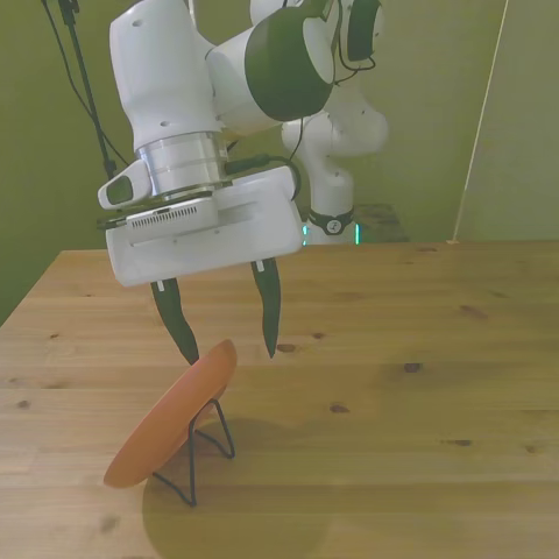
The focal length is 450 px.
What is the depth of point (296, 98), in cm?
42.0
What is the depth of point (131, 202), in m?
0.430
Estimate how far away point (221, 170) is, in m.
0.421
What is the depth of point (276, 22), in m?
0.403
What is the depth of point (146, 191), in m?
0.416
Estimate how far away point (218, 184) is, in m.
0.432
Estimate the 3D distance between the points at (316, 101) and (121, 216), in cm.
21.7
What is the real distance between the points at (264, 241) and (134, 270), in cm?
14.2
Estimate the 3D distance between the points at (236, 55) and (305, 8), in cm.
7.9
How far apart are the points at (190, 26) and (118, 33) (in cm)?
6.4
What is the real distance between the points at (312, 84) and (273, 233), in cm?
14.2
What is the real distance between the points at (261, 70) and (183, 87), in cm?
7.3
